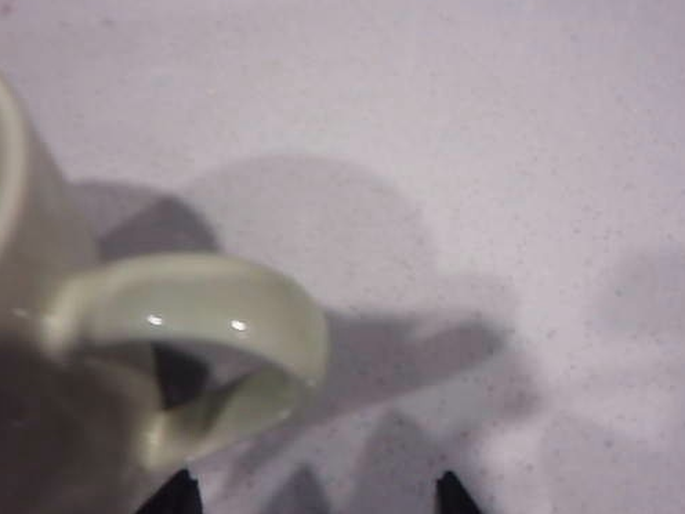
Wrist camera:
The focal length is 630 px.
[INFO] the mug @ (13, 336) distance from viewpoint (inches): 3.4
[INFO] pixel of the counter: (594, 196)
